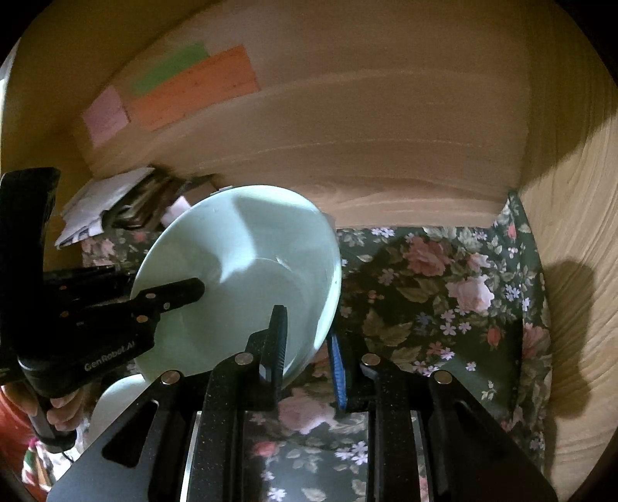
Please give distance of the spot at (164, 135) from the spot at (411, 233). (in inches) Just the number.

15.0

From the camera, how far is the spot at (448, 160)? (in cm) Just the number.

21.9

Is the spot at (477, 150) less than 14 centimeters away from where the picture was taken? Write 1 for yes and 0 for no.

0

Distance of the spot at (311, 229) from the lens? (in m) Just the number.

0.137

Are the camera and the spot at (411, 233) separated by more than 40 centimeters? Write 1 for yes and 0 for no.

0

